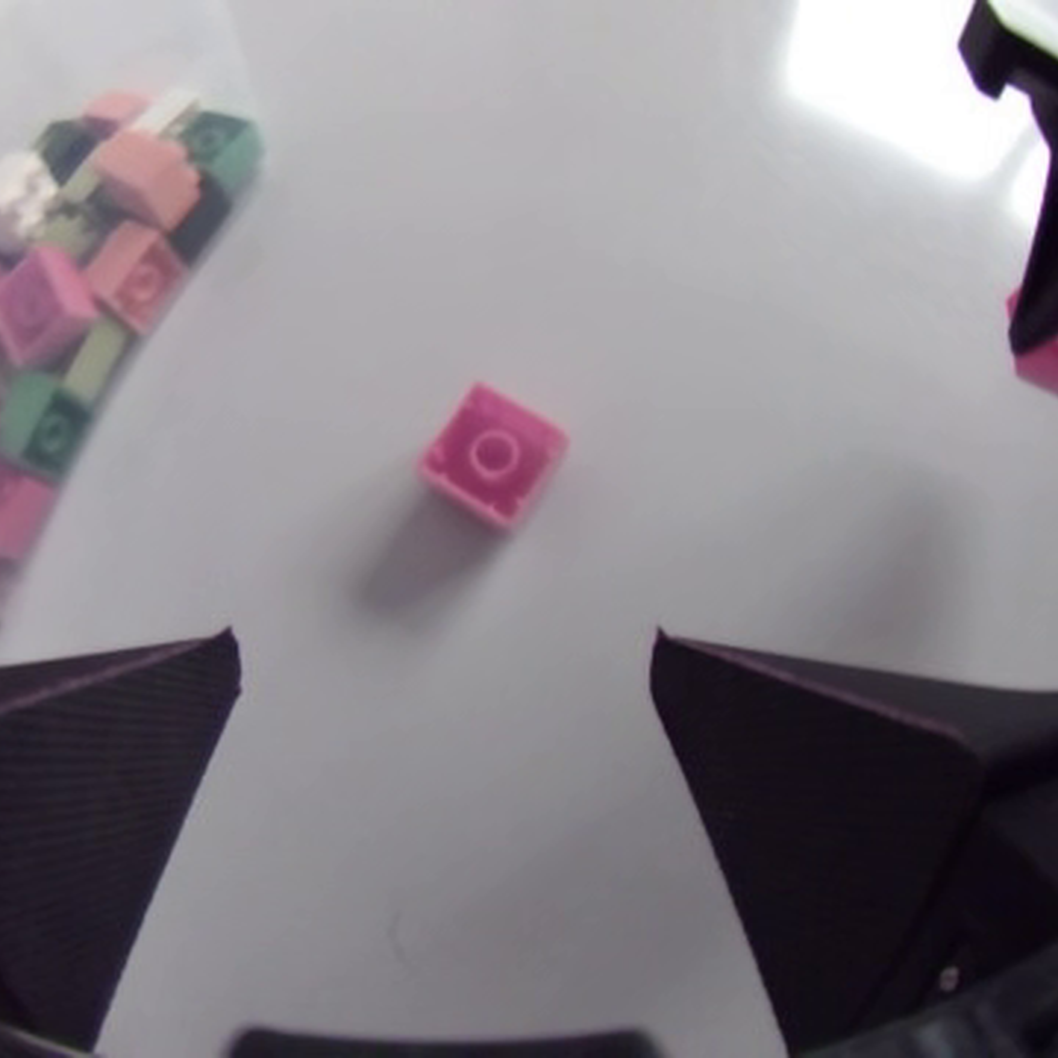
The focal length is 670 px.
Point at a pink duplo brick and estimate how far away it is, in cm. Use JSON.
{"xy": [492, 456], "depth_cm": 18.4}
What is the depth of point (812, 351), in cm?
20.4
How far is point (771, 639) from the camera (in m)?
0.180
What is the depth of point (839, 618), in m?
0.179
